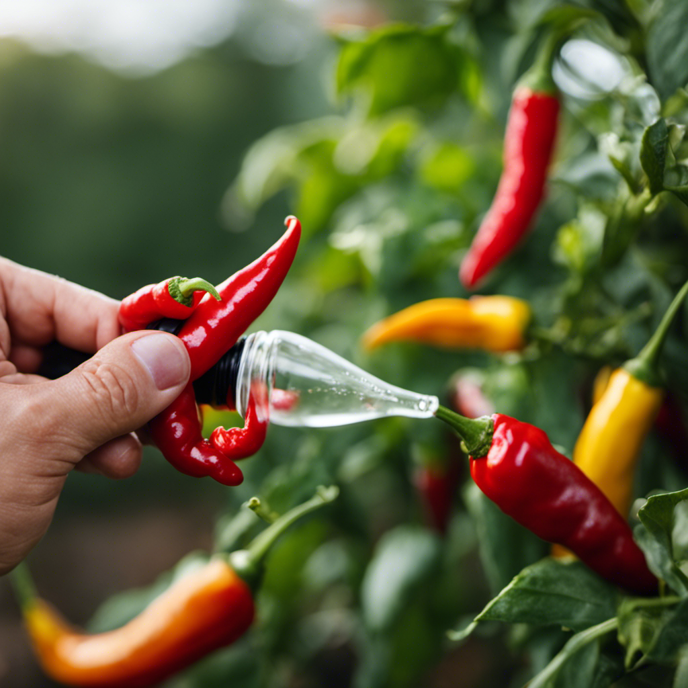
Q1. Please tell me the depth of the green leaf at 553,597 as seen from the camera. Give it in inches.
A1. 11.3 in

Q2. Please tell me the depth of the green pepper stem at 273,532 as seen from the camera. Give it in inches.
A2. 13.4 in

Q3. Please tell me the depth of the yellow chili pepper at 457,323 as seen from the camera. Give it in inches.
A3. 14.1 in

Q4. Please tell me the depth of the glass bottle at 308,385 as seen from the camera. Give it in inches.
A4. 11.4 in

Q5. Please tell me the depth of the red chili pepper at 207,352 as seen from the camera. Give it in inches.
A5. 10.6 in

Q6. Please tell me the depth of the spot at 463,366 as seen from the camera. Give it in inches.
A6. 16.0 in

